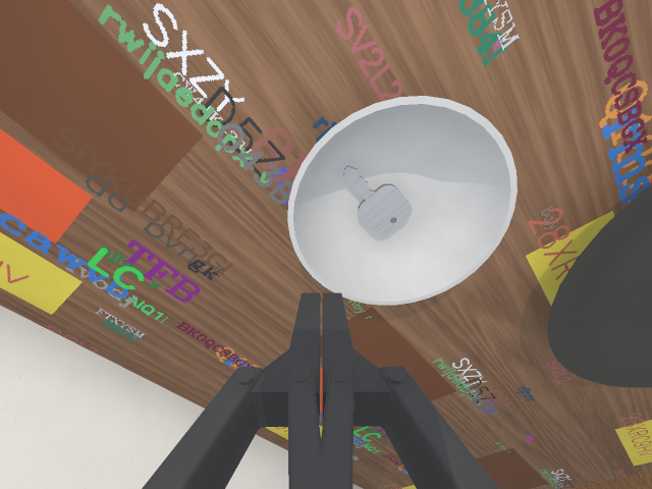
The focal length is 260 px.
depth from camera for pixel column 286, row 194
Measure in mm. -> 162 mm from the camera.
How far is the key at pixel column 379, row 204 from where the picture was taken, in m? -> Roughly 0.155 m.
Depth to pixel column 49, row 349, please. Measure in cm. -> Maybe 22.4 cm.
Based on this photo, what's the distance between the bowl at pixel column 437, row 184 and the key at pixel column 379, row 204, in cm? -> Roughly 3.6 cm in a straight line.
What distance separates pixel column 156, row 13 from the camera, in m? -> 0.119 m or so.
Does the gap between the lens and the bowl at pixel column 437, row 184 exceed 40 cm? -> No.
